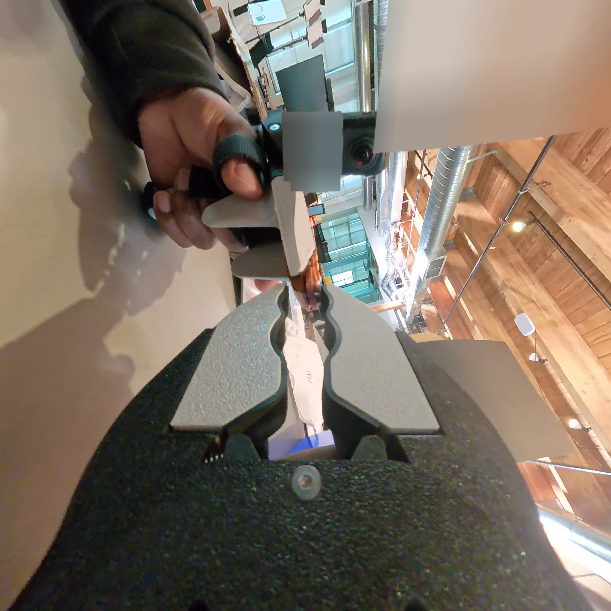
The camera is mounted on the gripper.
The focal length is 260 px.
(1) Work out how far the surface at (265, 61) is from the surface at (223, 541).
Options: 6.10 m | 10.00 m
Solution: 6.10 m
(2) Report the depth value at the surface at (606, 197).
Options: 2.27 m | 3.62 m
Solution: 2.27 m
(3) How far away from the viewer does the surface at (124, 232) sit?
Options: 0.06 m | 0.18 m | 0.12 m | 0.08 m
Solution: 0.18 m
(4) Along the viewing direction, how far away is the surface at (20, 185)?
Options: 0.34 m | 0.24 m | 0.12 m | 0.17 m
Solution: 0.12 m
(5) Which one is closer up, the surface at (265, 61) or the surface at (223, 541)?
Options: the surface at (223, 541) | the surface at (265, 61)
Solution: the surface at (223, 541)
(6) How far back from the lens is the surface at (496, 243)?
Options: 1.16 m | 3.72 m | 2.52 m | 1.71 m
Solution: 3.72 m
